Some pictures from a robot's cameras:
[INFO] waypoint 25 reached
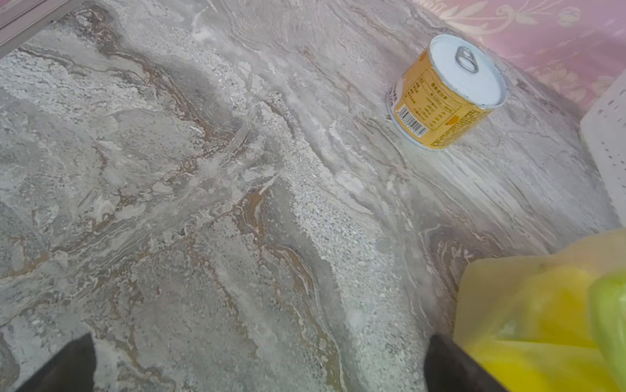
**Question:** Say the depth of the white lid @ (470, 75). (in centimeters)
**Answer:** about 31.5 cm

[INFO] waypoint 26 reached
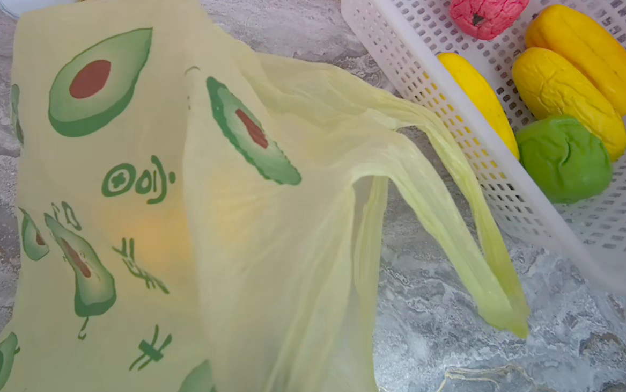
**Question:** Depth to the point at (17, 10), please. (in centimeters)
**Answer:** about 24.8 cm

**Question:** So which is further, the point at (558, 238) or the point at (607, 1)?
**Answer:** the point at (607, 1)

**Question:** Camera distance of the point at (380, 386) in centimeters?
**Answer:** about 34.5 cm

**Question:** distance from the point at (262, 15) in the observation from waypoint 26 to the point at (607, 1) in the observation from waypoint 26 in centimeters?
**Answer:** about 34.3 cm

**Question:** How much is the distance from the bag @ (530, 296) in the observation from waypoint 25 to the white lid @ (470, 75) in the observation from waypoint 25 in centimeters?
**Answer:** about 17.1 cm

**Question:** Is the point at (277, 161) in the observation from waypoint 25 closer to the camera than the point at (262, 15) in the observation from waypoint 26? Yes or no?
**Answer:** yes

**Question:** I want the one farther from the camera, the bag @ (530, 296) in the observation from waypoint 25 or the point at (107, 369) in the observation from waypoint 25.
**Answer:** the bag @ (530, 296) in the observation from waypoint 25

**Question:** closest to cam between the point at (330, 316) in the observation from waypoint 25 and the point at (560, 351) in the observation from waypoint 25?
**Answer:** the point at (560, 351) in the observation from waypoint 25

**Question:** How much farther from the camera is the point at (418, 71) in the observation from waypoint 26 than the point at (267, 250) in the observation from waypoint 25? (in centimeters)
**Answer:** 7.5 cm

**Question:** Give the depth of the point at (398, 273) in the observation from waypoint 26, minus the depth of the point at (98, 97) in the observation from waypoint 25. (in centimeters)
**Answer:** 14.1 cm

